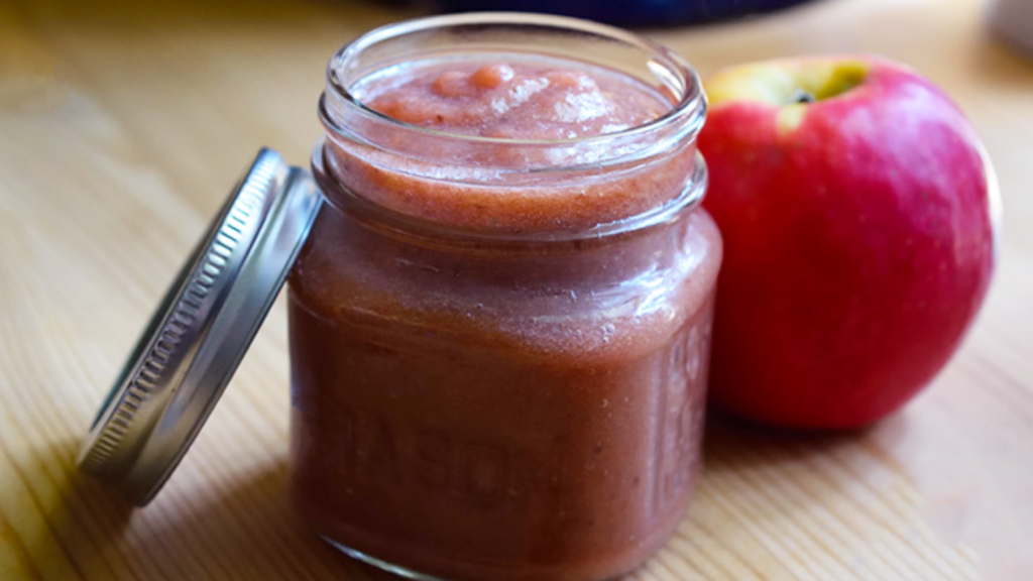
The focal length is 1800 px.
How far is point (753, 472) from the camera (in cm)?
36.2
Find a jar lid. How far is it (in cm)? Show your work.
Location: (203, 329)
Edge pixels: (113, 481), (296, 167)
Size in the image = sqrt((296 - 113)**2 + (481 - 167)**2) = 363 px
Actual size ~ 6.3 cm
Distance from the camera = focal length * actual size / size in the image = 1800 * 6.3 / 363 = 31.2 cm
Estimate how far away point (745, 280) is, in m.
0.352
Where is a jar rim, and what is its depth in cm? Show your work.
Location: (657, 66)
Edge pixels: (329, 69), (700, 84)
Size in the image = sqrt((700 - 329)**2 + (84 - 69)**2) = 371 px
Actual size ~ 6.8 cm
Distance from the camera = focal length * actual size / size in the image = 1800 * 6.8 / 371 = 33.0 cm
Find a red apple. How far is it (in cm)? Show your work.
Location: (842, 236)
Edge pixels: (829, 425), (851, 59)
Size in the image = sqrt((851 - 829)**2 + (425 - 59)**2) = 367 px
Actual size ~ 7.2 cm
Distance from the camera = focal length * actual size / size in the image = 1800 * 7.2 / 367 = 35.3 cm
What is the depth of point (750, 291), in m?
0.353
